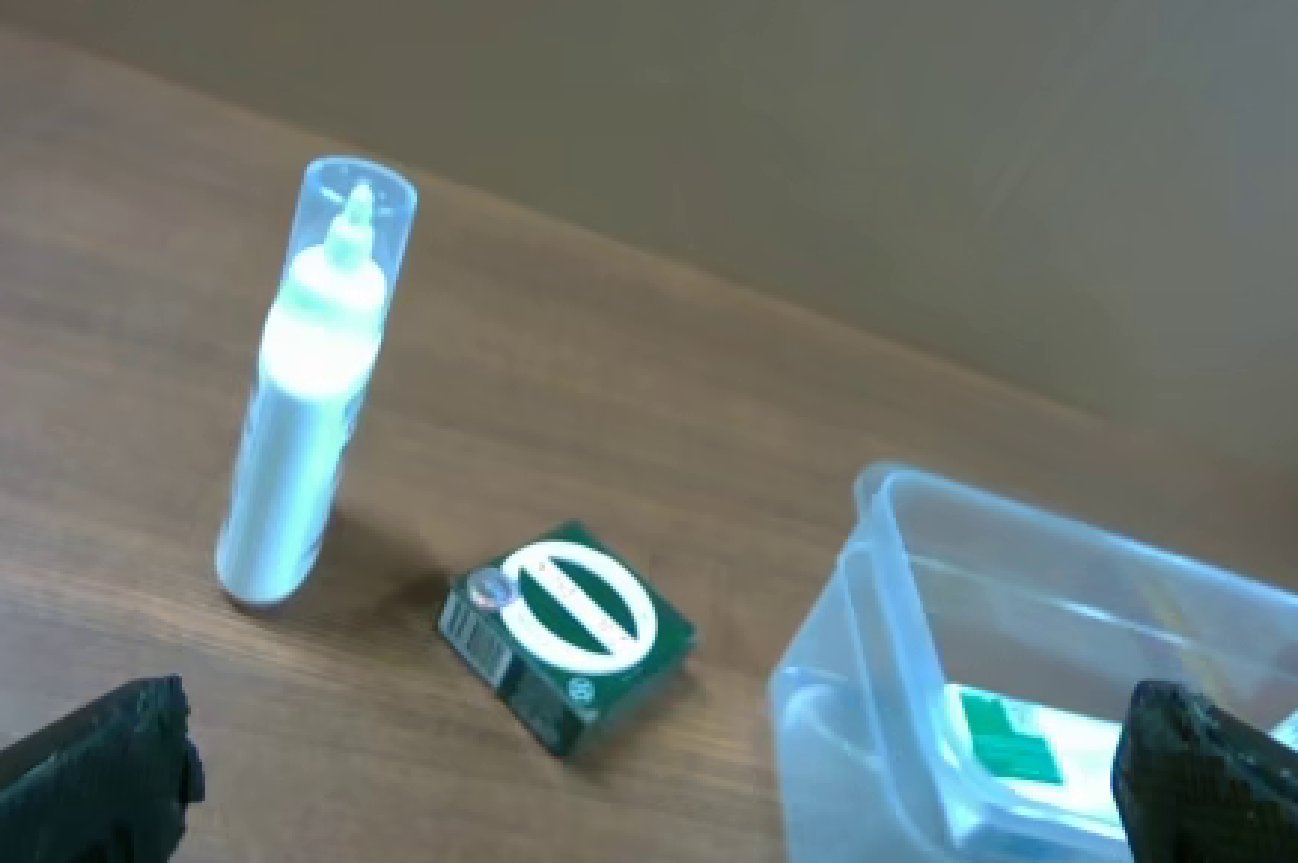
What would you say the width of the small green box is?
6.4 cm

How far off is the small green box from whoever took this picture?
31.1 cm

